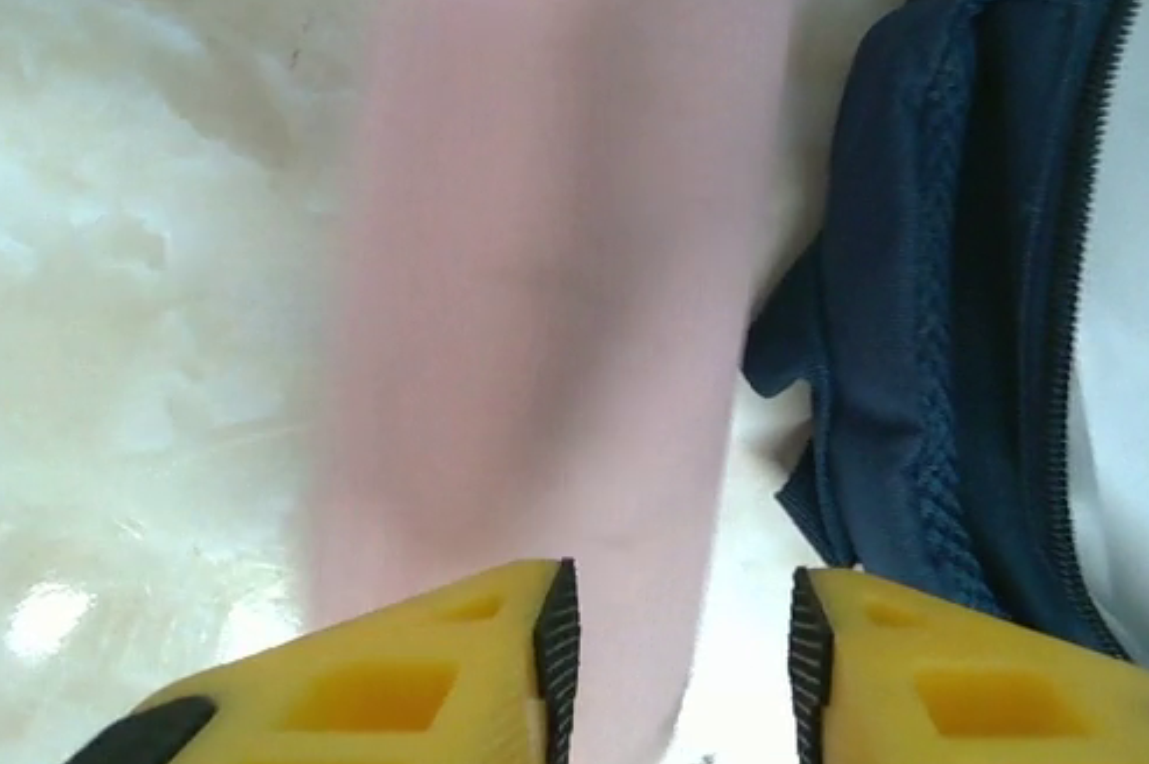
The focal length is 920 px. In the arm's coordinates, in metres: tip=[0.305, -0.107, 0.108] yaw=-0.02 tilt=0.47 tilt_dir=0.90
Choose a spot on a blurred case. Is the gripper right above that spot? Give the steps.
Blurred case: pixel (567, 175)
Spot straight below the gripper: (542, 403)
Gap right in the picture ~ 0.005 m
Gap up in the picture ~ 0.046 m
Picture right, in the arm's axes = (cos(yaw), sin(yaw)) = (cos(-0.02), sin(-0.02)) = (1.000, -0.020)
Picture up, in the arm's axes = (-sin(yaw), cos(yaw)) = (0.020, 1.000)
Move = gap right * picture right + gap up * picture up = 0.005 * (1.000, -0.020) + 0.046 * (0.020, 1.000) = (0.006, 0.046) m
Target = tip + move = (0.305, -0.107) + (0.006, 0.046) = (0.311, -0.061) m
Distance to move = sqrt(0.006**2 + 0.046**2) = 0.046 m
Lined up (within 0.02 m)? 0.046 >= 0.02, so no
